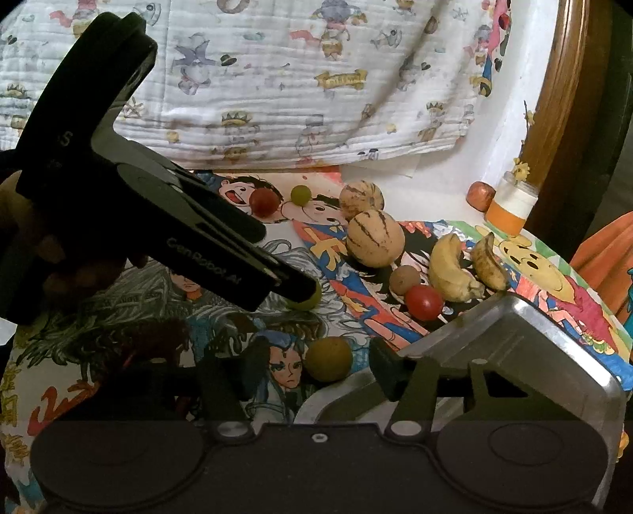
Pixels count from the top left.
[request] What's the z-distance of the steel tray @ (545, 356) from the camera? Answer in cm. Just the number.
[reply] 22.0
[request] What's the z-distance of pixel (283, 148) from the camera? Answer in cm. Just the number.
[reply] 35.8
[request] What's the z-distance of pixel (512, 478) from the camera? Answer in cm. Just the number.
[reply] 3.4
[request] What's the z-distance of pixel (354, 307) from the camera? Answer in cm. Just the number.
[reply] 22.6
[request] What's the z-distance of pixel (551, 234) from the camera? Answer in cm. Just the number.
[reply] 61.4
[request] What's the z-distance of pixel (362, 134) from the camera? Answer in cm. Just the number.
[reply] 39.7
